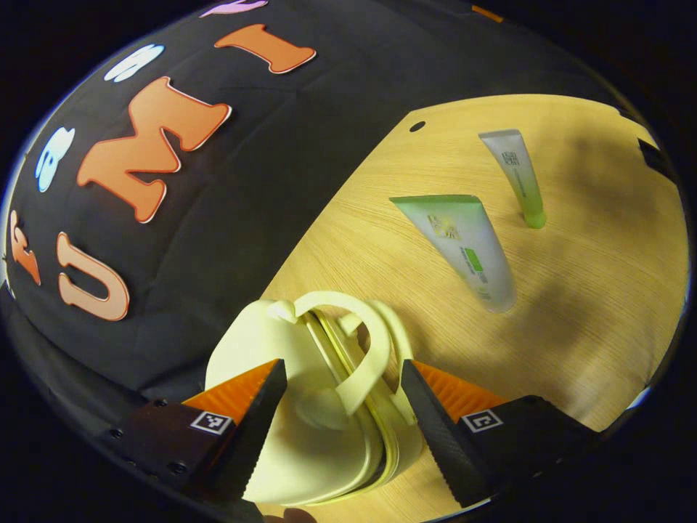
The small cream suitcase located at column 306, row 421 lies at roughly 12.6 cm from the camera.
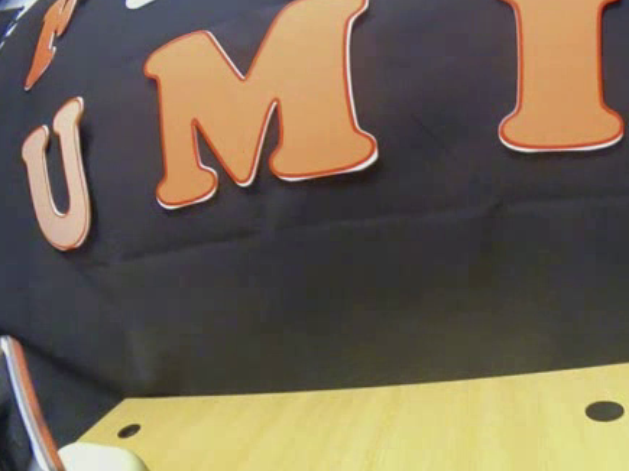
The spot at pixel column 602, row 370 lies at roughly 59.9 cm from the camera.
